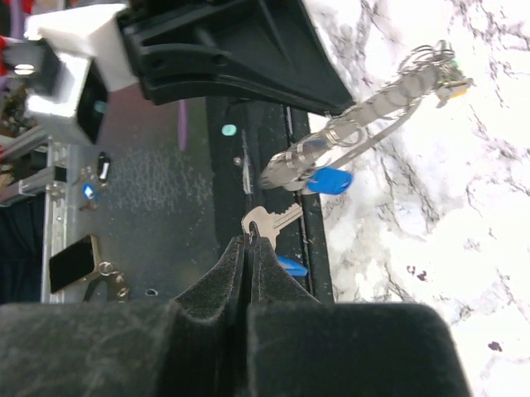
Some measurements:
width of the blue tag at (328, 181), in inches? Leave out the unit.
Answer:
0.8
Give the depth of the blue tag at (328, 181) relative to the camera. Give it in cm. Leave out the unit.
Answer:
23.4
